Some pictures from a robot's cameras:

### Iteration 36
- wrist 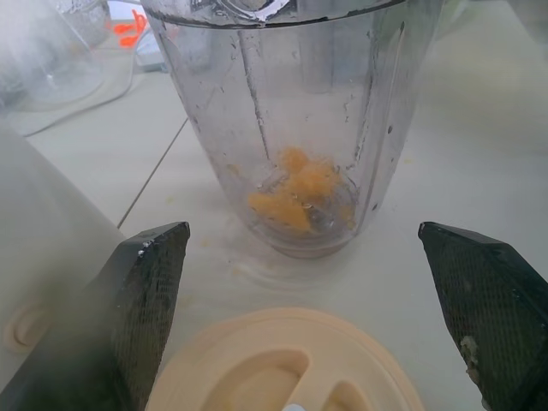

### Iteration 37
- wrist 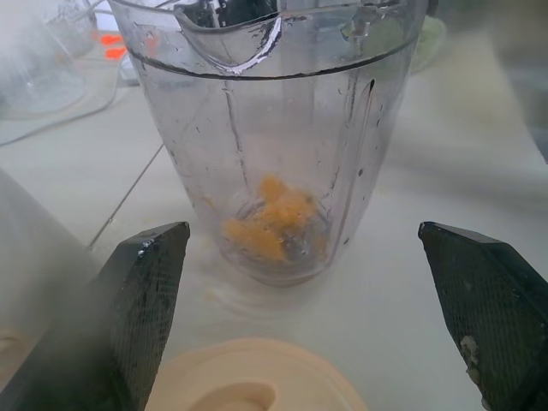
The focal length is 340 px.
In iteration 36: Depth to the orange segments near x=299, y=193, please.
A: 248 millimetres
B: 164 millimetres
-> B: 164 millimetres
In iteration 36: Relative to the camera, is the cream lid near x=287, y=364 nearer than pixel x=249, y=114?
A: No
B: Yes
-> A: No

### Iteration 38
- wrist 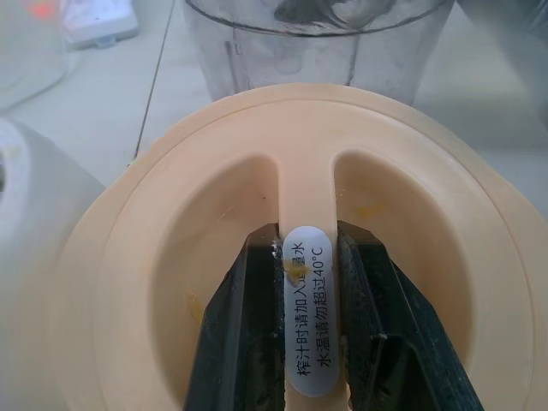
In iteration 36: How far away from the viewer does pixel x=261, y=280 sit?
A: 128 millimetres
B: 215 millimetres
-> B: 215 millimetres
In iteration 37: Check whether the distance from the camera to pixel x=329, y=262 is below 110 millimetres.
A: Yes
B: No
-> B: No
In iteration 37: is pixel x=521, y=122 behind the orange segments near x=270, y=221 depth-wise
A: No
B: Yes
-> B: Yes
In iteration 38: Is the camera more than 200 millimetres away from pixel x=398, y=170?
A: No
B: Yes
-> A: No
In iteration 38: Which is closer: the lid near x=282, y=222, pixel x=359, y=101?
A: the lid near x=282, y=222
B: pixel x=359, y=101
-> A: the lid near x=282, y=222
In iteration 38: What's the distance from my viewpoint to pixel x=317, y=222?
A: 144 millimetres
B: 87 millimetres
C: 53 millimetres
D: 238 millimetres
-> B: 87 millimetres
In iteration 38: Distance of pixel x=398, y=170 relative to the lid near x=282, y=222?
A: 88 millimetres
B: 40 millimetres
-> B: 40 millimetres
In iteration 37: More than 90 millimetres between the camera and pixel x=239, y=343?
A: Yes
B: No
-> A: Yes
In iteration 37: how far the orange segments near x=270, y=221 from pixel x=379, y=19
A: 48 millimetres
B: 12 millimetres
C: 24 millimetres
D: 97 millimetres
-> D: 97 millimetres
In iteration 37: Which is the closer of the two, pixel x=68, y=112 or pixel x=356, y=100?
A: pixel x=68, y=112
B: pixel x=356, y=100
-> B: pixel x=356, y=100
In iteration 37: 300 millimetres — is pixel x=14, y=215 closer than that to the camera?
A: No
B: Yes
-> B: Yes
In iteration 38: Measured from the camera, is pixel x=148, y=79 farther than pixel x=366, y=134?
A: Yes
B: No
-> A: Yes
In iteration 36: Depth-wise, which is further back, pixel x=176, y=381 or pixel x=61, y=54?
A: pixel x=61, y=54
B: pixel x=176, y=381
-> A: pixel x=61, y=54
